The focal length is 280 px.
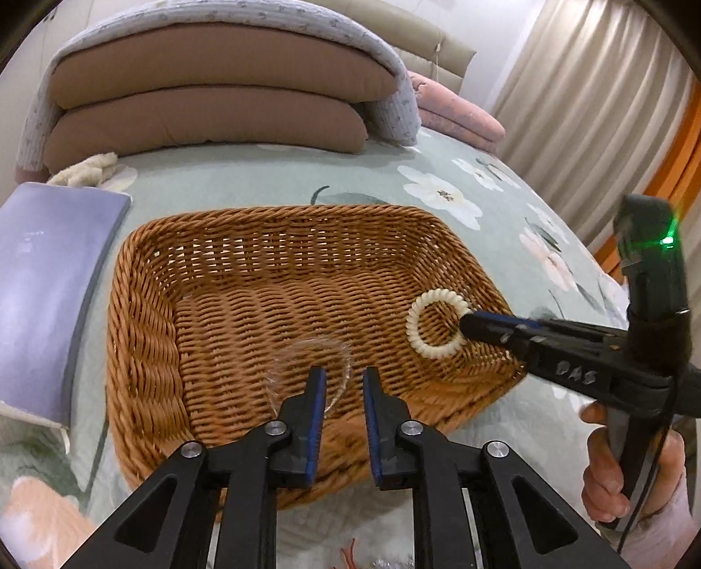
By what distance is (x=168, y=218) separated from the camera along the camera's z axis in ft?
0.549

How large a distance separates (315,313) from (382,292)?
0.071 metres

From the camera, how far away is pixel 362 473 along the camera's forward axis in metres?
0.106

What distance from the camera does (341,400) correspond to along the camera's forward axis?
17.7 cm

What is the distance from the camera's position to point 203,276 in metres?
0.196

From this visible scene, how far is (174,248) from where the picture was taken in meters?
0.173

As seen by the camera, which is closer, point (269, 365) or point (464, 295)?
point (269, 365)

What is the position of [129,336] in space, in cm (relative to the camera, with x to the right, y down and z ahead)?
(-11.7, 2.5, 11.2)

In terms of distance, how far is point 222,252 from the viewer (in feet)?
0.644

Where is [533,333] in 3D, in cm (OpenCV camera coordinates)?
(10.1, 2.5, 12.8)

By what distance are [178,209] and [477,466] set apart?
34.3 cm

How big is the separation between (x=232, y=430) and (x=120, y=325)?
0.091m

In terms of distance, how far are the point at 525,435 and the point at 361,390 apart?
19.2cm

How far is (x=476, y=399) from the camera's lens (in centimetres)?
15.0

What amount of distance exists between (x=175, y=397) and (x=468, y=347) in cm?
22.8

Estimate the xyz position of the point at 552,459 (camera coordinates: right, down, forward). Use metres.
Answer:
(0.225, 0.187, 0.199)

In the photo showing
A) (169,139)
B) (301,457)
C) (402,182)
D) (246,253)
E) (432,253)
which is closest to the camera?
(301,457)

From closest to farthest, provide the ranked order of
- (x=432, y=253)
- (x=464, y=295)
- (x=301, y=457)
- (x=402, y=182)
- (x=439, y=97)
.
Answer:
(x=301, y=457) → (x=464, y=295) → (x=432, y=253) → (x=402, y=182) → (x=439, y=97)

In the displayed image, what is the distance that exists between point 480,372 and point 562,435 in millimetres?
187

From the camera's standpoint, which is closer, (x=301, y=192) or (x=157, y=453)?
(x=157, y=453)

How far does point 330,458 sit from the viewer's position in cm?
10.9

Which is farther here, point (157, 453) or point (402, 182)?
point (402, 182)

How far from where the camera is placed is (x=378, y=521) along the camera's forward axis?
0.136m
